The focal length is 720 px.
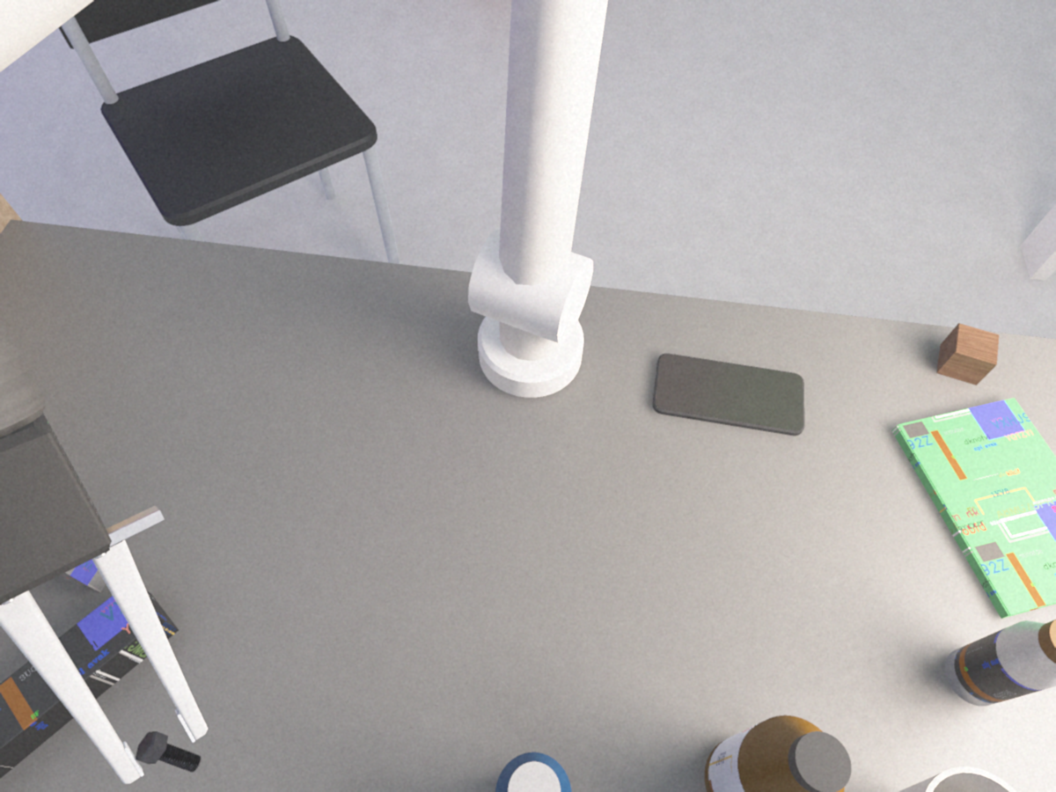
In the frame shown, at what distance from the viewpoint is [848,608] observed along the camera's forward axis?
0.599 m

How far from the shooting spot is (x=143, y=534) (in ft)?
2.062

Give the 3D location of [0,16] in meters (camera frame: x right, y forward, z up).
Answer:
(-0.181, 0.248, 0.130)

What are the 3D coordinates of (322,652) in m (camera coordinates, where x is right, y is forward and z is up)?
(-0.164, 0.578, -0.205)

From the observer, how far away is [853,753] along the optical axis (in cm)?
54.2

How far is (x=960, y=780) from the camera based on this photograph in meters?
0.460

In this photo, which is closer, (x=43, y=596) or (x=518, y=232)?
(x=518, y=232)

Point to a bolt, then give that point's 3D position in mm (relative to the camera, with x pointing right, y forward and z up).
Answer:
(165, 752), at (-171, 341, -169)

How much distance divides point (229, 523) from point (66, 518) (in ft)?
1.201

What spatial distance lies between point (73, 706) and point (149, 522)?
0.276ft

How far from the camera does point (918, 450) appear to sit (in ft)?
2.175

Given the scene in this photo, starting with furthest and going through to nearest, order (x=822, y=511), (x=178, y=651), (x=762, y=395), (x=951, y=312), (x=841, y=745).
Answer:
(x=951, y=312) > (x=762, y=395) > (x=822, y=511) > (x=178, y=651) > (x=841, y=745)

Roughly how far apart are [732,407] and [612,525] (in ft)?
0.550

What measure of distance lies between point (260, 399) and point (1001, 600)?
676mm

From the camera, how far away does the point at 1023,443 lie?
66.7 centimetres

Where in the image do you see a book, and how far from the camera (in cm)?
(993, 497), 63.9 cm

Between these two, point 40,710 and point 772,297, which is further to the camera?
point 772,297

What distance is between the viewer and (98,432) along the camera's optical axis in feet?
2.234

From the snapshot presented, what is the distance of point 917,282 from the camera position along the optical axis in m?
1.832
